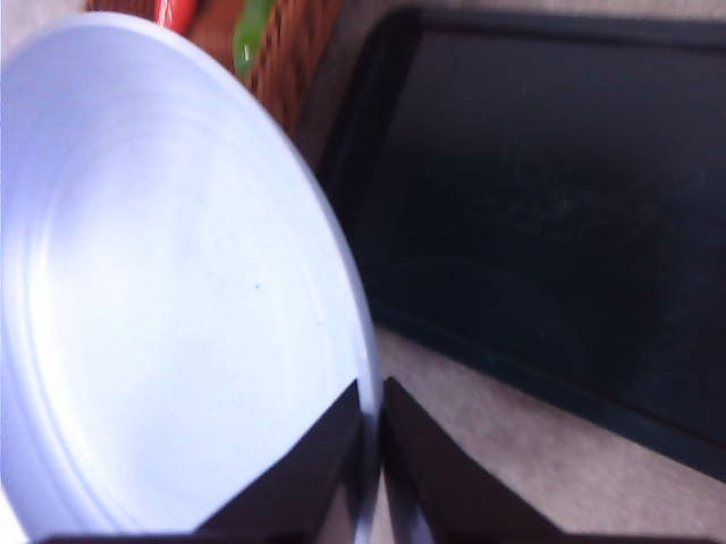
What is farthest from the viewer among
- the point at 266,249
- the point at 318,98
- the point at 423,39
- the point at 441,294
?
the point at 318,98

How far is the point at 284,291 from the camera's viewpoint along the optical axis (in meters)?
0.140

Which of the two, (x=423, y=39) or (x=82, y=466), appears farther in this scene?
(x=423, y=39)

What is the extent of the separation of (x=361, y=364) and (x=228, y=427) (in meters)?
0.076

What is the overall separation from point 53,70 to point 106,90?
0.016 meters

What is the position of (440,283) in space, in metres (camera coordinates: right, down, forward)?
(0.032, 0.006, 0.241)

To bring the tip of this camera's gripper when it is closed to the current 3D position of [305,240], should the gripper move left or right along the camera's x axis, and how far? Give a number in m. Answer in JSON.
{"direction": "left", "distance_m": 0.018}

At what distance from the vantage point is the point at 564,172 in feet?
0.728

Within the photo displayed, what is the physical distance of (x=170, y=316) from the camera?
16.8 cm

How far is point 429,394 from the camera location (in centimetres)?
23.5

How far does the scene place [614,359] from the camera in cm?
19.7

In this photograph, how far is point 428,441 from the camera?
0.088 m

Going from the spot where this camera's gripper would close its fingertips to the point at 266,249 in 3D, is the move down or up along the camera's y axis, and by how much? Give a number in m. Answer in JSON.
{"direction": "up", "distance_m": 0.035}

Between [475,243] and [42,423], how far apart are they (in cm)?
19.5

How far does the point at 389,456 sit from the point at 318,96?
9.94 inches

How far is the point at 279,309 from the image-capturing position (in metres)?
0.142

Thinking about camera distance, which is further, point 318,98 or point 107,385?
point 318,98

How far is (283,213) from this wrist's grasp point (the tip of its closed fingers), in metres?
0.052

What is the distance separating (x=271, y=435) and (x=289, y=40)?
0.194m

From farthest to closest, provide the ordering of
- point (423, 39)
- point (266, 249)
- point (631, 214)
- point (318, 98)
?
point (318, 98), point (423, 39), point (631, 214), point (266, 249)

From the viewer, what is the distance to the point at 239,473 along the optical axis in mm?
153

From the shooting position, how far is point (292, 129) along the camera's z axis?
30.1 cm

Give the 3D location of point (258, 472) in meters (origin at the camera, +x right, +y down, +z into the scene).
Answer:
(-0.033, 0.059, 0.150)

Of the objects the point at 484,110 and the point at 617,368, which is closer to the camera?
the point at 617,368

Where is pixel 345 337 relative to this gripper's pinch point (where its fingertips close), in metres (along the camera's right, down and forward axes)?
(-0.008, -0.013, 0.007)

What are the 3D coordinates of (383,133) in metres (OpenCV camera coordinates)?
(0.006, -0.074, 0.275)

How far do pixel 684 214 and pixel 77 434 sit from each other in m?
0.247
